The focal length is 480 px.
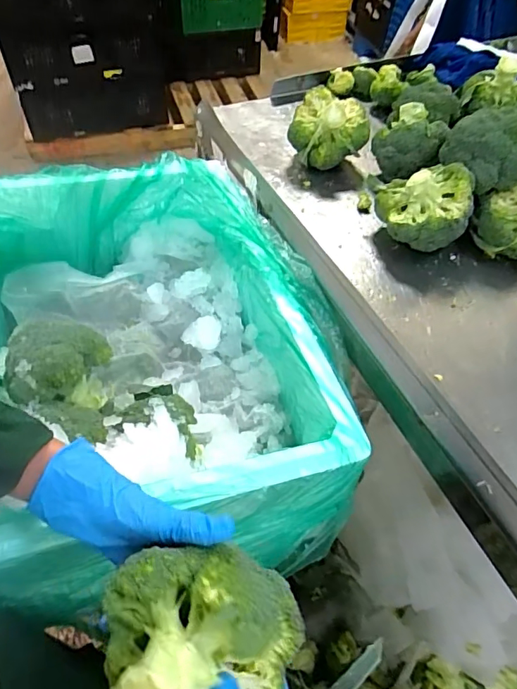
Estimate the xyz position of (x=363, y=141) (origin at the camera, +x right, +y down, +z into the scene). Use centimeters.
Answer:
(15.1, -29.3, 69.8)

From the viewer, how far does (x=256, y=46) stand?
5.915 feet

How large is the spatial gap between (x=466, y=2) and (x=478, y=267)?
1.19 m

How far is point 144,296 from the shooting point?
757mm

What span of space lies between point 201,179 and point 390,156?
10.90 inches

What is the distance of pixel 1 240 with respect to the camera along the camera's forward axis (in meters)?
0.72

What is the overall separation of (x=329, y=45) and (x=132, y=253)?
67.92 inches

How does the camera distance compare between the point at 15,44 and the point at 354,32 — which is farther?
the point at 354,32

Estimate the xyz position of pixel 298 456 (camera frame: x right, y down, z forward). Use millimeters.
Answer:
(39, 110, 473)

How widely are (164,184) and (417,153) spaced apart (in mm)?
371

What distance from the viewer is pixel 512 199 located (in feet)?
1.97

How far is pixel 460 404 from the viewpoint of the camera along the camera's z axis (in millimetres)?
515

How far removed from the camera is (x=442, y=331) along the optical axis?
22.65 inches

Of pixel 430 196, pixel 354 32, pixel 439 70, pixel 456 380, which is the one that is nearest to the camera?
pixel 456 380

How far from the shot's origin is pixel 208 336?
2.254 ft

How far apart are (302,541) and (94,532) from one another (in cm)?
30.5

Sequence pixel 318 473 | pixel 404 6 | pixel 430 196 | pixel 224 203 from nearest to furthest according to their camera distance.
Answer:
pixel 318 473, pixel 430 196, pixel 224 203, pixel 404 6

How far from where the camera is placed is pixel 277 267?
624 mm

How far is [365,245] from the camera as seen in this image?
65.5 cm

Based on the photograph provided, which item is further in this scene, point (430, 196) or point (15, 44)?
point (15, 44)

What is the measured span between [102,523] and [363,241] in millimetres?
485

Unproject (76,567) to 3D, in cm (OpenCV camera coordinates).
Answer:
(-17.4, 21.2, 46.1)

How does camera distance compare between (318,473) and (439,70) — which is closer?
(318,473)
